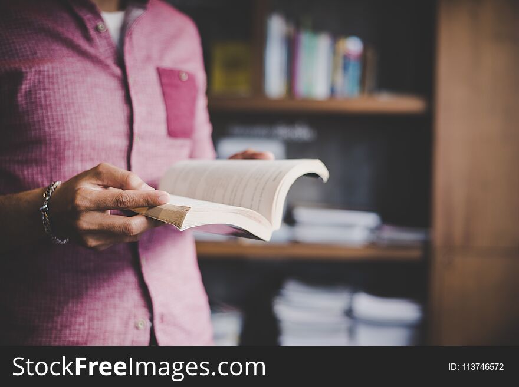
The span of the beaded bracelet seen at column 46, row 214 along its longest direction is 7.3 cm.
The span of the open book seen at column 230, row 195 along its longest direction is 23.0 cm.
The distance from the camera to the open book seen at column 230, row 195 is 76.9 cm.
